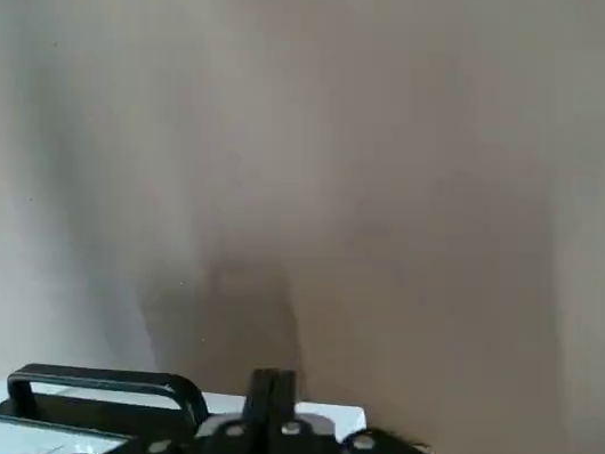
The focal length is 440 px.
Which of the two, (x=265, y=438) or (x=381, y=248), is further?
(x=381, y=248)

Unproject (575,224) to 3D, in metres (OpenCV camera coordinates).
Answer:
(0.175, -0.002, 0.282)

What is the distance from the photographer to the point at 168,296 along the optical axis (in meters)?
0.440

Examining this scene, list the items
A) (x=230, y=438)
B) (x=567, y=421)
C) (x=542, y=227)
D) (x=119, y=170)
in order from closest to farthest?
(x=230, y=438), (x=542, y=227), (x=567, y=421), (x=119, y=170)

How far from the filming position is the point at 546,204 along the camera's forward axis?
28.6 centimetres

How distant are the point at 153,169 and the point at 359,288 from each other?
0.213 meters

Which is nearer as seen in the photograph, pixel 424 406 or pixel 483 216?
pixel 483 216

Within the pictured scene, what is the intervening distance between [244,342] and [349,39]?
279mm

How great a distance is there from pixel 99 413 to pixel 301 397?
18.6 centimetres

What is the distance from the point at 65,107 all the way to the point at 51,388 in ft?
0.848

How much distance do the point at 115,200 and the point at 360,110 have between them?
0.846ft

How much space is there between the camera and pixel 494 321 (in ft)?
1.048

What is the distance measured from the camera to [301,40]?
1.041 ft

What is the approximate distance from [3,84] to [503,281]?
500mm

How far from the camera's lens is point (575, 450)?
322mm

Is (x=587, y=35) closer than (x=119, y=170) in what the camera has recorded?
Yes

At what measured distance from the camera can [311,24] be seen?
1.024ft

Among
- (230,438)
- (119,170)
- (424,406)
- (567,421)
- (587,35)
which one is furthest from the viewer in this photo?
(119,170)

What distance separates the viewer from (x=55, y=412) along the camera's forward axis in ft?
0.964

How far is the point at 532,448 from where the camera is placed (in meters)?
0.335

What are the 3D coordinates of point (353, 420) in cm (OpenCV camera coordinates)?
(2.9, 11.2, 25.2)

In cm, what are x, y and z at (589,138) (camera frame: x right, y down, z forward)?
(17.3, -5.3, 26.6)

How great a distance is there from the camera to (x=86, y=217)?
0.454 m
